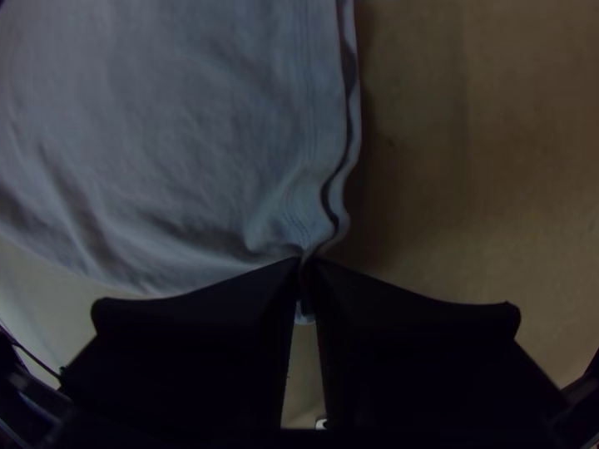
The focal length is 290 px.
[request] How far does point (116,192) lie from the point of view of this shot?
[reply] Around 13.2 centimeters
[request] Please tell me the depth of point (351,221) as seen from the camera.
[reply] Around 12.1 centimeters
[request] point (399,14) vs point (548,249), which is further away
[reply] Point (548,249)
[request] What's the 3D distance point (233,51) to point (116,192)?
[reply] Around 9.6 centimeters
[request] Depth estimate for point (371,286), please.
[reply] Around 6.9 centimeters
